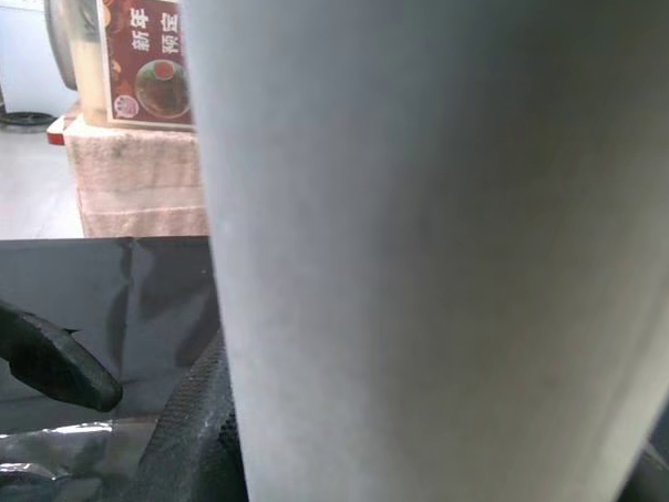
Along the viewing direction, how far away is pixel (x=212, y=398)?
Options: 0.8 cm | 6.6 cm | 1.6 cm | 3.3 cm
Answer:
6.6 cm
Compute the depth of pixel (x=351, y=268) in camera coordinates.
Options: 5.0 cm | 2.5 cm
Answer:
5.0 cm
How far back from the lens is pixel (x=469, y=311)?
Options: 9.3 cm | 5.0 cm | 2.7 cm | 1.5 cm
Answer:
5.0 cm
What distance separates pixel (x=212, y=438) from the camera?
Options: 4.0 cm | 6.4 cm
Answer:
6.4 cm
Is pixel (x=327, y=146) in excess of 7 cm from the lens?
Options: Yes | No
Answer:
No
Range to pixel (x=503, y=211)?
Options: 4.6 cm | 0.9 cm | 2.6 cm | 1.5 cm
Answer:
4.6 cm
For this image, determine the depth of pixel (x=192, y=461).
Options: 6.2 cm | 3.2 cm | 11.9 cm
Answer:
6.2 cm
